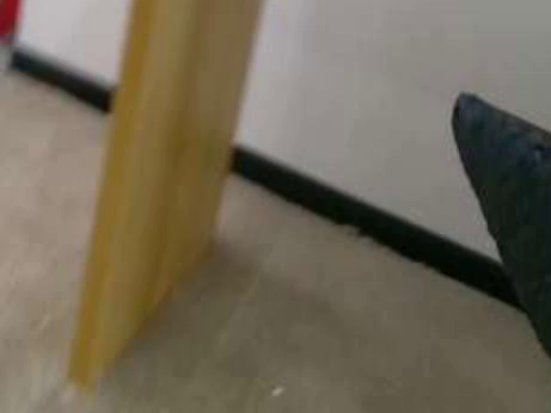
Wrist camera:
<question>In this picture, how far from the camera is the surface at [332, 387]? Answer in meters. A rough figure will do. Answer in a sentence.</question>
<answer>From where the picture was taken, the surface at [332, 387] is about 0.70 m away.</answer>
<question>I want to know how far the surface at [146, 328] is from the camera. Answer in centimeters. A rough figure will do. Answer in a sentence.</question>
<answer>From the lens, the surface at [146, 328] is about 66 cm away.</answer>
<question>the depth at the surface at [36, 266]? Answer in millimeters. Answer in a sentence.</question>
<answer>Seen from the camera, the surface at [36, 266] lies at a depth of 671 mm.</answer>
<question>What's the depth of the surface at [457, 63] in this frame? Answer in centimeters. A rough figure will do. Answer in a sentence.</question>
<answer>In camera coordinates, the surface at [457, 63] has a depth of 106 cm.</answer>
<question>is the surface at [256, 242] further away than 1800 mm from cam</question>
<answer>No.</answer>
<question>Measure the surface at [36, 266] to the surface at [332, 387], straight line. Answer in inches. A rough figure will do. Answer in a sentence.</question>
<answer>The segment joining the surface at [36, 266] and the surface at [332, 387] has a length of 14 in.</answer>
